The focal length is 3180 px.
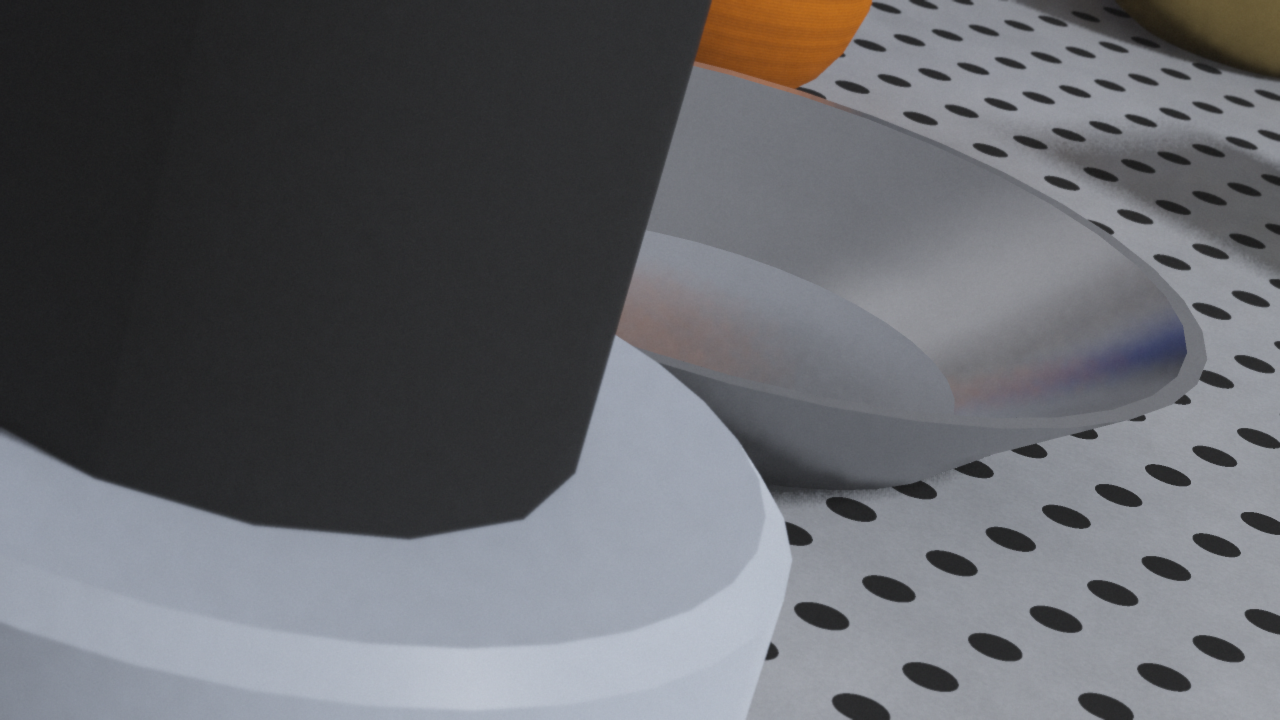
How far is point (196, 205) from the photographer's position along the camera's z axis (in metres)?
0.287

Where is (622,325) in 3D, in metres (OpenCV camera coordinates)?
(-0.003, -0.005, 0.463)

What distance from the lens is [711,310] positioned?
48.0 centimetres

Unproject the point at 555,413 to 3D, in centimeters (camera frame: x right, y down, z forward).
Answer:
(-0.8, 0.5, 31.1)

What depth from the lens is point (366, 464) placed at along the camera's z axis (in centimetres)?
29.8

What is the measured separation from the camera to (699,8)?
0.307m

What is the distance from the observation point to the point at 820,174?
519 mm

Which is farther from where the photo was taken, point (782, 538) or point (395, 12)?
point (782, 538)

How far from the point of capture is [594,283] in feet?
1.008

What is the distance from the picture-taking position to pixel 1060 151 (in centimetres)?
63.4

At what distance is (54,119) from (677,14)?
2.31 inches

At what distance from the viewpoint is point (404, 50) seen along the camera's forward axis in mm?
282

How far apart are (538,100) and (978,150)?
1.109ft

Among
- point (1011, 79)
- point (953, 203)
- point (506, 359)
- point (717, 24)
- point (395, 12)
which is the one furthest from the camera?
point (1011, 79)

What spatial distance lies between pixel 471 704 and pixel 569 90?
0.057 metres

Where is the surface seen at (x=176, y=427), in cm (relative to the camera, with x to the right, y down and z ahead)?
(-4.3, 0.6, 29.5)

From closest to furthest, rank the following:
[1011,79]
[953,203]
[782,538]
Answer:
[782,538] < [953,203] < [1011,79]

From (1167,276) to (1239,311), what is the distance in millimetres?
15

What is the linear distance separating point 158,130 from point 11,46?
21mm

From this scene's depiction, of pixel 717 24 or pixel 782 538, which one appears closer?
pixel 782 538

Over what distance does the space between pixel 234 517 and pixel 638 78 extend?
2.20 inches

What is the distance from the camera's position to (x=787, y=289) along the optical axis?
19.61 inches
